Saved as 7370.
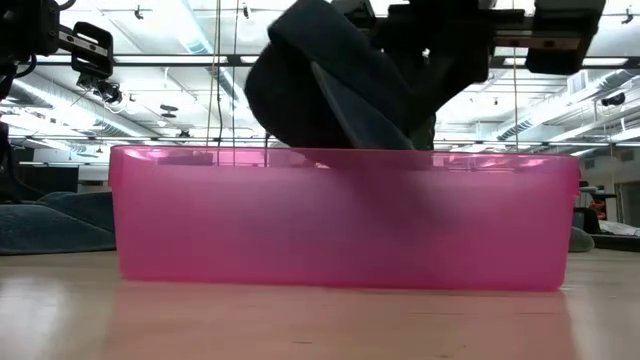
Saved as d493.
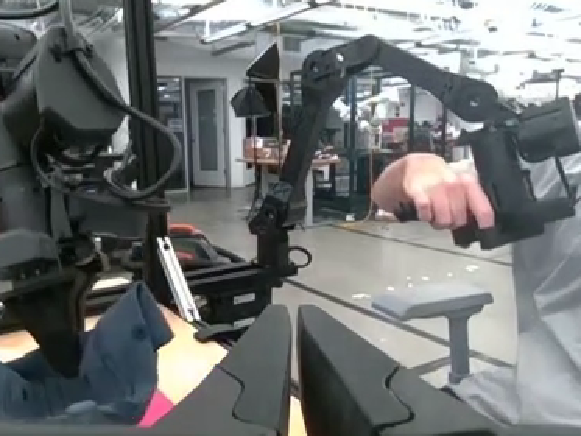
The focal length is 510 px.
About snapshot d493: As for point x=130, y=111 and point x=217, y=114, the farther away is point x=217, y=114.
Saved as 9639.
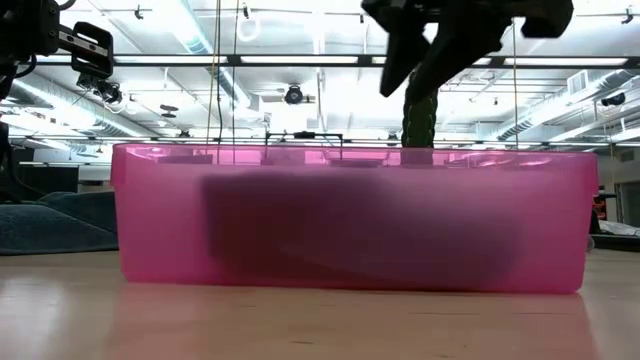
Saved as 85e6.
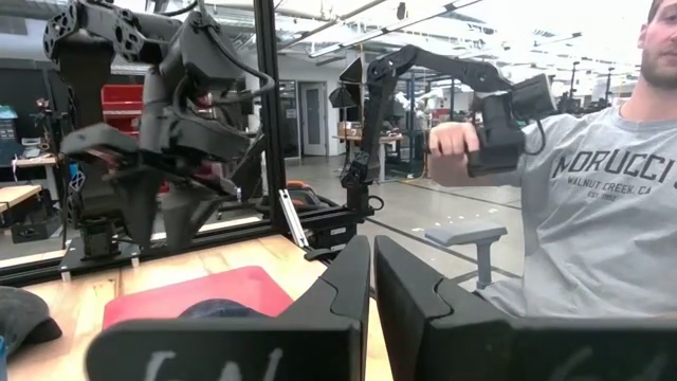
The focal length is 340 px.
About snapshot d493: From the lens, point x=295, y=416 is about 19.1 in away.
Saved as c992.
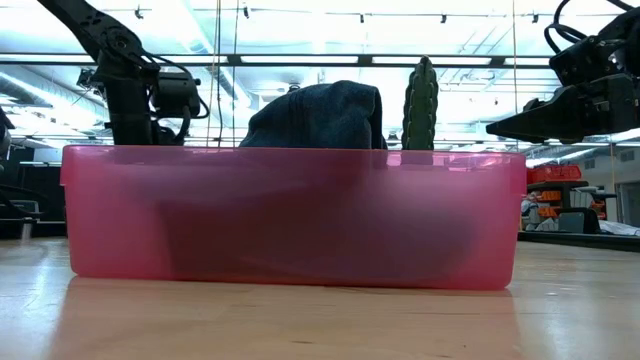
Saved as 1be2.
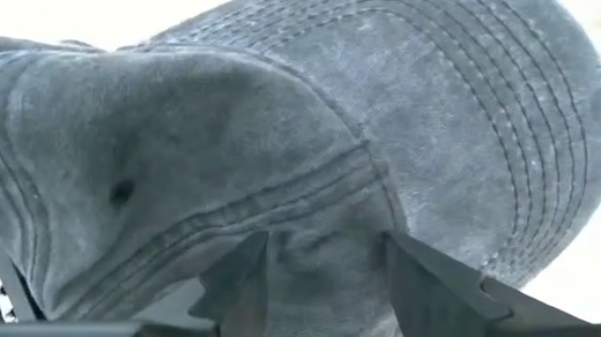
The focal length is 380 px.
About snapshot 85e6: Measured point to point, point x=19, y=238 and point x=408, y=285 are 88.5 in apart.
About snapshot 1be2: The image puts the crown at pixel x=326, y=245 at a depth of 4.2 in.
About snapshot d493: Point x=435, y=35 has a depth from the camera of 208.5 in.
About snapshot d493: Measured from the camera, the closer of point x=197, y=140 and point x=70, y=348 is point x=70, y=348.
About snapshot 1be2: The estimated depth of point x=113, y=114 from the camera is 3.8 in.
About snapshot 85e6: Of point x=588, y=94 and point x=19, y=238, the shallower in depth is point x=19, y=238.
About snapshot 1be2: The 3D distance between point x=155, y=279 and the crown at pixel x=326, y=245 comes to 2.0 in.
